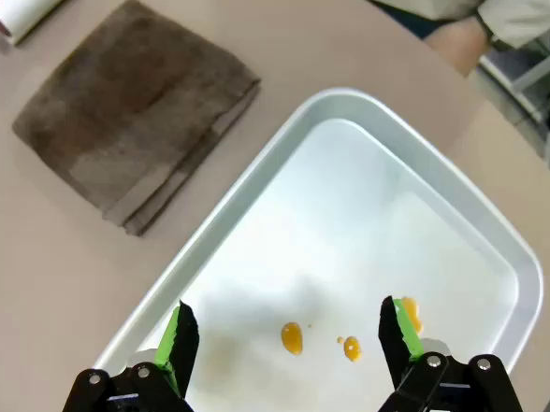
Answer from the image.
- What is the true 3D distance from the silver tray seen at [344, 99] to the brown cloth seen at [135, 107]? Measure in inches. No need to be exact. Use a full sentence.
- A string stretched from the silver tray seen at [344, 99] to the brown cloth seen at [135, 107] would measure 7in.
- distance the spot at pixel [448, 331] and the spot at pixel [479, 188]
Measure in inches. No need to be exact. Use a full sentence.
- The spot at pixel [448, 331] and the spot at pixel [479, 188] sit about 5in from each other.
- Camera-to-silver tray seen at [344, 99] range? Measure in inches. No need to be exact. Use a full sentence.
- The silver tray seen at [344, 99] appears at a camera distance of 10in.
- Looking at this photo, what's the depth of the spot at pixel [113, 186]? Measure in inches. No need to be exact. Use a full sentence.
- The spot at pixel [113, 186] lies at roughly 9in from the camera.
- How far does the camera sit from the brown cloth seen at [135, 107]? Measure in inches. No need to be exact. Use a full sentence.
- The camera sees the brown cloth seen at [135, 107] at a depth of 10in.
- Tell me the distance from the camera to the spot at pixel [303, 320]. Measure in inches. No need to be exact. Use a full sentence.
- From the viewpoint of this photo, the spot at pixel [303, 320] is 10in away.
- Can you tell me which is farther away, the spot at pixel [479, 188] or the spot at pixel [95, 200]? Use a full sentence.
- Seen from the camera, of the spot at pixel [479, 188] and the spot at pixel [95, 200] the further one is the spot at pixel [479, 188].
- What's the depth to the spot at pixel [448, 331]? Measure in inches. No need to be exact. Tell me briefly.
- The depth at the spot at pixel [448, 331] is 10in.
